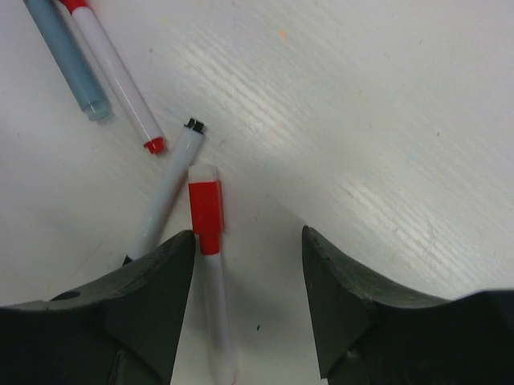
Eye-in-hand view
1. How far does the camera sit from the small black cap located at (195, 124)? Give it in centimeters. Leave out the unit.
14.3
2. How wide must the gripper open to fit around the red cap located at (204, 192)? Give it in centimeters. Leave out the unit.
1.4
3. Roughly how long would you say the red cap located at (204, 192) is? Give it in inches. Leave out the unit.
1.3
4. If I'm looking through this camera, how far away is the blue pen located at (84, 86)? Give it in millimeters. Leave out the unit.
142
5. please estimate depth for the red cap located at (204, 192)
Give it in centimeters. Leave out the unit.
14.2
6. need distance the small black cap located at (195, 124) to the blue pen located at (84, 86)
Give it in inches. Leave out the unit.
2.1
